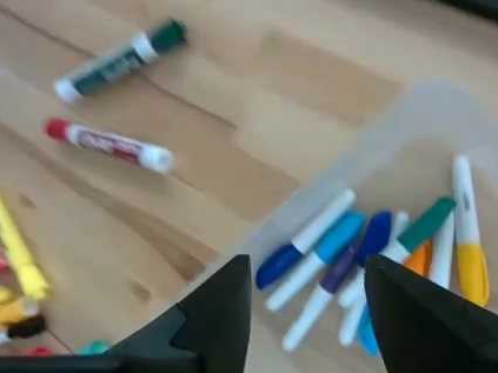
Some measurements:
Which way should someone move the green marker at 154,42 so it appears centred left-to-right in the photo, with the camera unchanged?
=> right
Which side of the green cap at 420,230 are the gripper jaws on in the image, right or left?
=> left
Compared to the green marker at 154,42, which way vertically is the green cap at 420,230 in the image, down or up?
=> down
